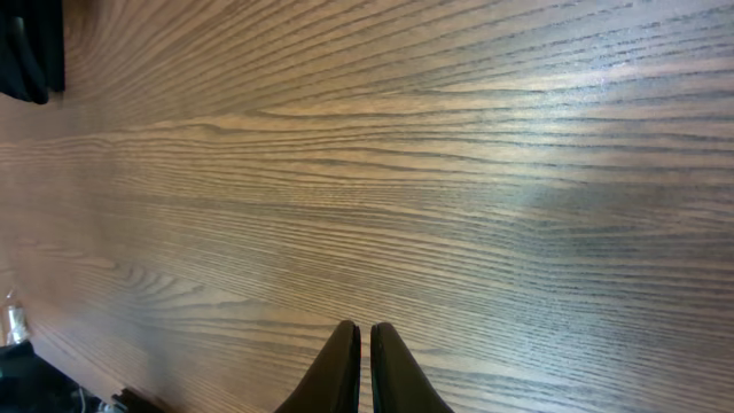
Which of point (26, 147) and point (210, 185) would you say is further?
point (26, 147)

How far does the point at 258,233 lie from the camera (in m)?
0.31

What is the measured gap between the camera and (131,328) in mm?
492

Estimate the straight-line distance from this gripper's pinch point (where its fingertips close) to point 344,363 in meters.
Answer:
0.03

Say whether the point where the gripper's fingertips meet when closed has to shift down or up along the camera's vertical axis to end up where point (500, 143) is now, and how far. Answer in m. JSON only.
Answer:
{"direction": "up", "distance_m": 0.067}

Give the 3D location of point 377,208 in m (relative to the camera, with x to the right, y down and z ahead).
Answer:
(0.009, 0.002, 0.246)

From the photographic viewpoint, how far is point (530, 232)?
19.8 centimetres

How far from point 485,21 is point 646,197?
0.11 m

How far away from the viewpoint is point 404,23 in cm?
21.1

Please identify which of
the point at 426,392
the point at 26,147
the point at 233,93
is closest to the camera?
the point at 426,392

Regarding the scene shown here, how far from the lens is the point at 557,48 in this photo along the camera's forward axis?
0.17m

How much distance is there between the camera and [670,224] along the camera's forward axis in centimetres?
16.5

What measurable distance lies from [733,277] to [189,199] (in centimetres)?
38.4

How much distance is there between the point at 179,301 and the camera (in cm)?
40.9

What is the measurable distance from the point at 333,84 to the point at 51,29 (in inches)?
15.40

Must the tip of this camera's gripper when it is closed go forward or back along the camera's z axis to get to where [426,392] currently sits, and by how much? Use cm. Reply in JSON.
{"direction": "back", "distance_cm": 3.6}

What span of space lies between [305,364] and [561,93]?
27.6 centimetres

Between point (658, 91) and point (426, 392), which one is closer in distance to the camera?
point (426, 392)

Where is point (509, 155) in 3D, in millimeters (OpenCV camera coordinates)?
(77, -26, 195)

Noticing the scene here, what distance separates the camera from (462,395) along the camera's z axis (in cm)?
24.0

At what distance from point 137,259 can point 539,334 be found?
0.44m

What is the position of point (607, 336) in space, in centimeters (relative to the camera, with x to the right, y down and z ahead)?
(12.4, 6.7, 18.8)

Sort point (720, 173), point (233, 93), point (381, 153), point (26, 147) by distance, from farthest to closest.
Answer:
point (26, 147) > point (233, 93) > point (381, 153) > point (720, 173)

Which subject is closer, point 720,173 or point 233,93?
point 720,173

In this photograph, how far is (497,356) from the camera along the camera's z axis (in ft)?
0.73

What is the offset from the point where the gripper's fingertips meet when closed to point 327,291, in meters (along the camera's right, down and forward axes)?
(-0.028, 0.032, 0.191)

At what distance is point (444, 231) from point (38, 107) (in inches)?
23.19
